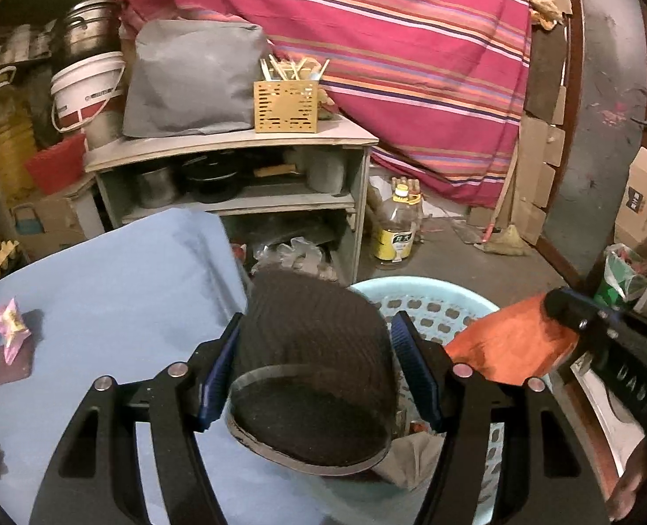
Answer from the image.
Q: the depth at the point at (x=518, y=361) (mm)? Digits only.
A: 121
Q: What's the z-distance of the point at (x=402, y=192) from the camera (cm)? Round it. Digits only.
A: 93
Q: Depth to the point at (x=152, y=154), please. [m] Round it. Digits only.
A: 0.51
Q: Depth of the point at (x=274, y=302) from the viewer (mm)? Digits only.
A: 102
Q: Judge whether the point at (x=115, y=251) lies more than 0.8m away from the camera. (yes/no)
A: no
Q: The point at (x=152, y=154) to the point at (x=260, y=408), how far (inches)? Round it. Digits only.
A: 26
